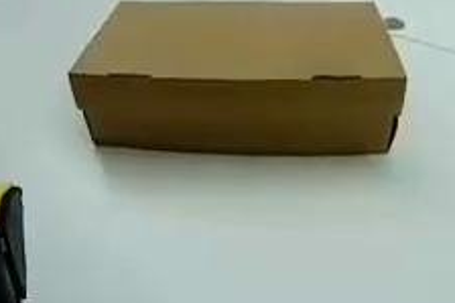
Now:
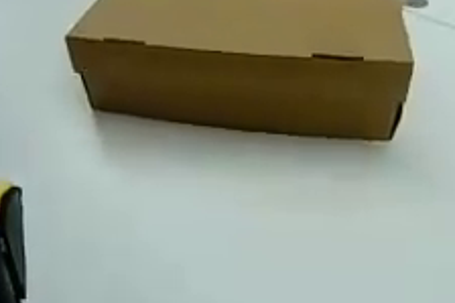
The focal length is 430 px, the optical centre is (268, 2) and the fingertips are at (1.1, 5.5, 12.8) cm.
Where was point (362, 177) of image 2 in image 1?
[360, 191]
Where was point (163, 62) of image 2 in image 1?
[165, 93]
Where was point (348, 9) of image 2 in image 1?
[336, 33]
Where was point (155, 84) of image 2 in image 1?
[156, 116]
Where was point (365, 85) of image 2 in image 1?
[362, 102]
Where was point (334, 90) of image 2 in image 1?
[332, 110]
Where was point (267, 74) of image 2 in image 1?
[267, 98]
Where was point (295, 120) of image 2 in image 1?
[294, 141]
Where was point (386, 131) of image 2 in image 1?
[383, 144]
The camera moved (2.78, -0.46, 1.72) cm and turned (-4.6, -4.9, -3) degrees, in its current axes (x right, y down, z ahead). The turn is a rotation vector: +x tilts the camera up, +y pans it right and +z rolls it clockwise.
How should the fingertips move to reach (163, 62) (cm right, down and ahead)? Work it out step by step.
In image 1: (165, 93)
Lens distortion: small
With the camera's turn undone = (165, 93) rotated by (4.6, 4.9, 3) degrees = (201, 52)
Parallax in x = 201 - 163 = 38 px
Pixels from centre = 201 - 268 = -67 px
Depth = (focal length × move right - pixels from centre × move ahead) / parallax = (430 × 2.78 - (-67) × 1.72) / 38 = (1195.4 - (-115.24)) / 38 = 1310.64 / 38 = 34.5 cm
Right of the camera ≈ -8.6 cm
Down from the camera ≈ 4.9 cm
Offset = (right, down, depth) - fingertips = (-8.6, 4.9, 34.5) - (1.1, 5.5, 12.8) = (-9.7, -0.6, 21.7) cm
Is that point where the fingertips would close? no
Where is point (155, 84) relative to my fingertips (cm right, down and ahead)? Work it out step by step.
In image 1: (156, 116)
Lens distortion: small
With the camera's turn undone = (156, 116) rotated by (4.6, 4.9, 3) degrees = (191, 73)
Parallax in x = 191 - 155 = 36 px
Pixels from centre = 191 - 268 = -77 px
Depth = (focal length × move right - pixels from centre × move ahead) / parallax = (430 × 2.78 - (-77) × 1.72) / 36 = (1195.4 - (-132.44)) / 36 = 1327.84 / 36 = 36.9 cm
Right of the camera ≈ -10.0 cm
Down from the camera ≈ 7.3 cm
Offset = (right, down, depth) - fingertips = (-10.0, 7.3, 36.9) - (1.1, 5.5, 12.8) = (-11.1, 1.8, 24.1) cm
Is that point where the fingertips would close? no
